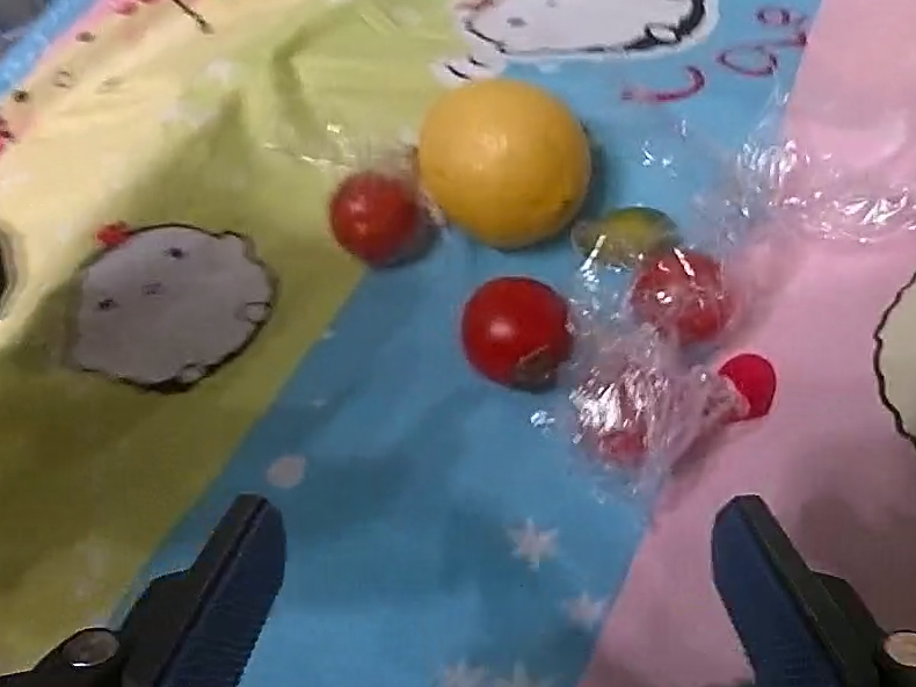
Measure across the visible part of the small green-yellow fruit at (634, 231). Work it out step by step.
Real size ≈ 2.9 cm
Edge pixels: (585, 256), (667, 215)
Size in pixels = sqrt((667 - 585)^2 + (256 - 215)^2) = 92 px
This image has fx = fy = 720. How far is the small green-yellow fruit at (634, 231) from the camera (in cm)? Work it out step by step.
Depth = focal length * real size / size in pixels = 720 * 2.9 / 92 = 22.7 cm
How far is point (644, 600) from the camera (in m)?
0.16
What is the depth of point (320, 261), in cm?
25.2
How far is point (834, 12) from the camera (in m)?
0.27
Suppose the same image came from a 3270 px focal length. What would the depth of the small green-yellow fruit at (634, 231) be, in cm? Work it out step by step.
Depth = focal length * real size / size in pixels = 3270 * 2.9 / 92 = 103.1 cm
